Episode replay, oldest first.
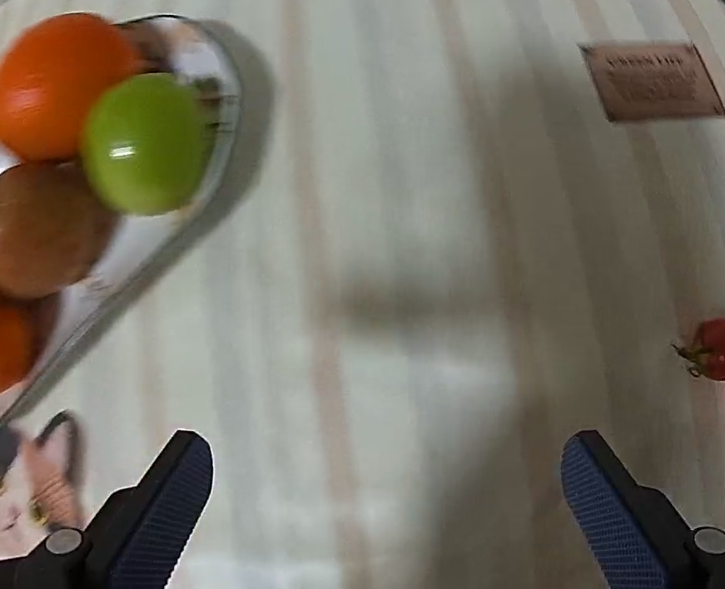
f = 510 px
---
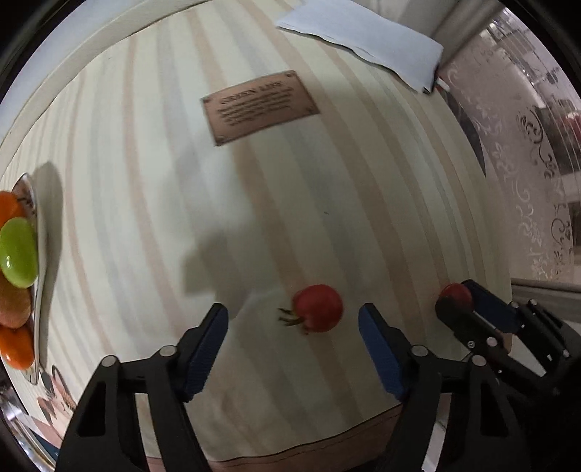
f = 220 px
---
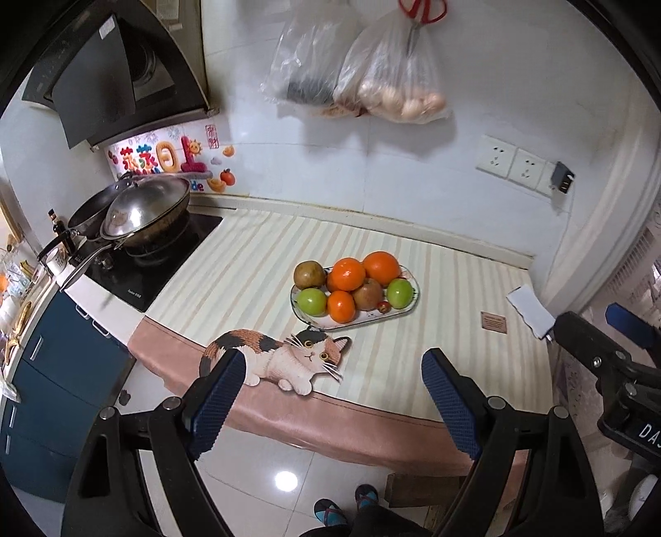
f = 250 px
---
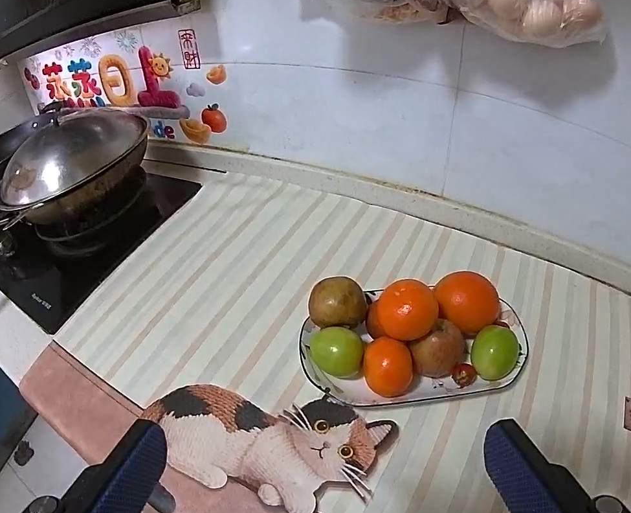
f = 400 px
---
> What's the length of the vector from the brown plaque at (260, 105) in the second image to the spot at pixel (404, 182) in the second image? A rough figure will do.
11 cm
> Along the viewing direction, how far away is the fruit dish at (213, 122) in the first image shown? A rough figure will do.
21 cm
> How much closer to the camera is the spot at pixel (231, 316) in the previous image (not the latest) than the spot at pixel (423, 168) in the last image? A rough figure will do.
8 cm
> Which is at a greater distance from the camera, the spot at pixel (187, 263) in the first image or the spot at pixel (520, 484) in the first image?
the spot at pixel (187, 263) in the first image
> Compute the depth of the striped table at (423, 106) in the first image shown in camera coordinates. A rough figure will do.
23 cm
